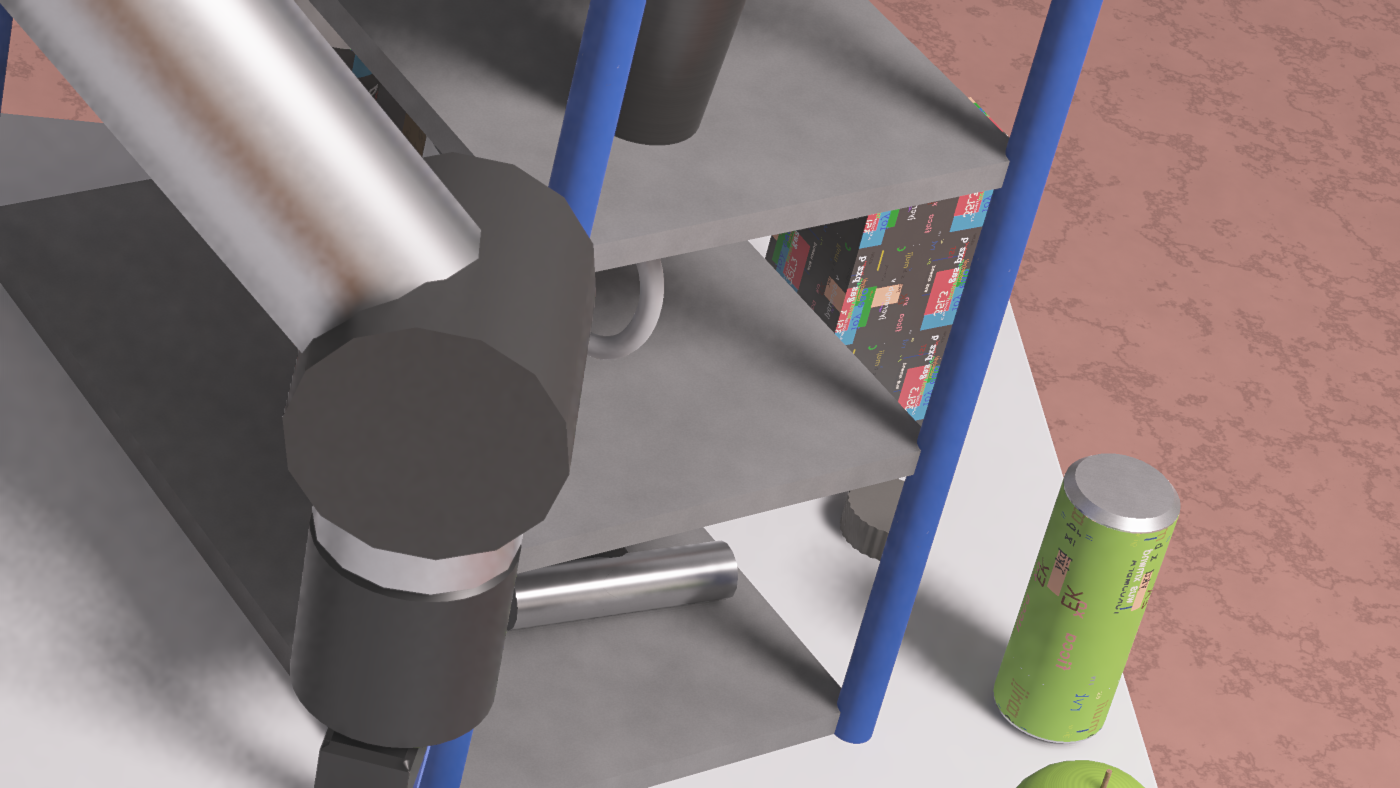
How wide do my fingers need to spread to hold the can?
0.05m.

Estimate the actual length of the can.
0.14m.

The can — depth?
1.85m.

